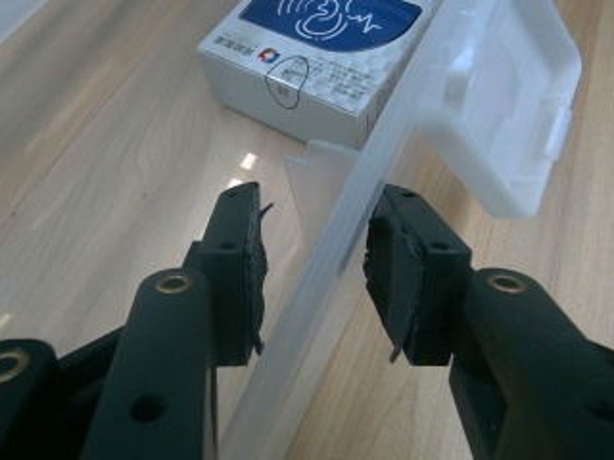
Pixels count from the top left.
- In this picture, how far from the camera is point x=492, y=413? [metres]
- Point x=492, y=413 lies at roughly 0.068 metres from the camera.
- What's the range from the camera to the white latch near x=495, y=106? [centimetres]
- Looking through the camera, the white latch near x=495, y=106 is about 11.9 centimetres away.
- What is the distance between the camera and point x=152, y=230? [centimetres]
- Looking through the camera, point x=152, y=230 is about 19.4 centimetres away.
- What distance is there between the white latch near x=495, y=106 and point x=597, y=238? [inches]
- distance from the white latch near x=495, y=106 to point x=597, y=238 is roughly 3.7 inches
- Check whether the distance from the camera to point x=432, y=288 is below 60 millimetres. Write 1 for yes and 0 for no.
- 0
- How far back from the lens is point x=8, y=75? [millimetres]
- The z-distance from the camera to point x=8, y=75 is 253 millimetres.
